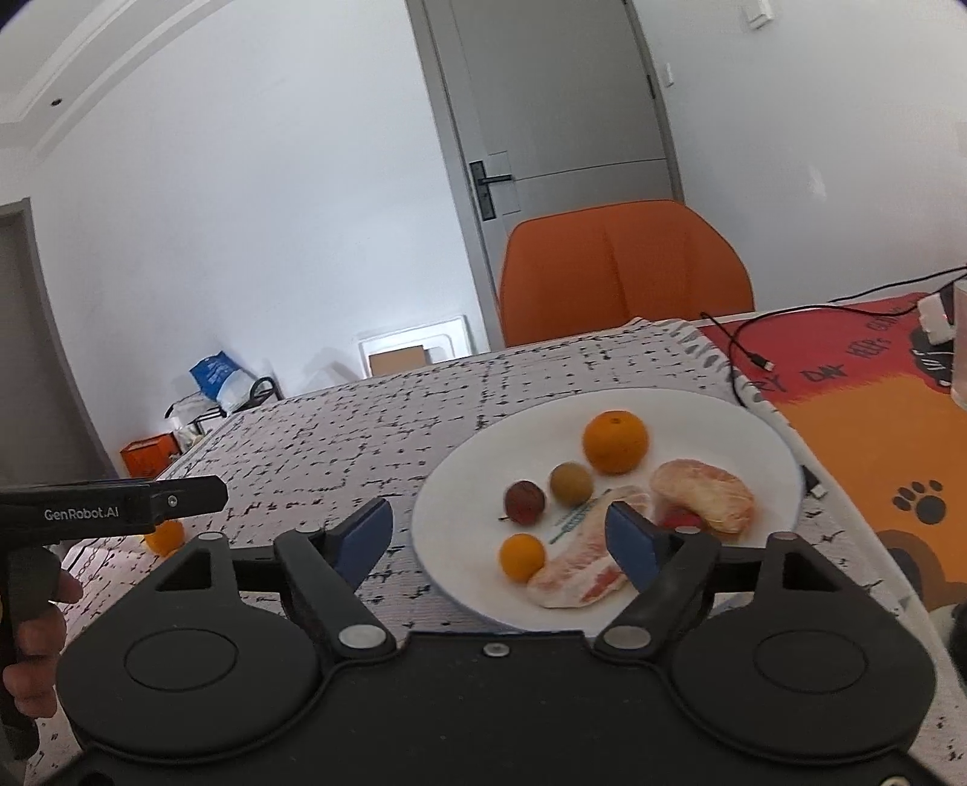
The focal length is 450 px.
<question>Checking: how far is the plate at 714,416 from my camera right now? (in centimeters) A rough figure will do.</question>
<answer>approximately 26 centimeters</answer>
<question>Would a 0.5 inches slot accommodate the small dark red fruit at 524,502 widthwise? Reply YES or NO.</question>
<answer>NO</answer>
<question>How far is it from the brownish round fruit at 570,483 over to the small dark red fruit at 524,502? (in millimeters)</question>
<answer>approximately 28 millimeters</answer>
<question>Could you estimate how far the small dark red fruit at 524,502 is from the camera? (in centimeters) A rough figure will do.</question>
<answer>approximately 25 centimeters</answer>
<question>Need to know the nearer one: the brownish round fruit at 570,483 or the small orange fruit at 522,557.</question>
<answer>the small orange fruit</answer>
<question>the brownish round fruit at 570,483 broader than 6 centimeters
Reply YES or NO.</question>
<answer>NO</answer>
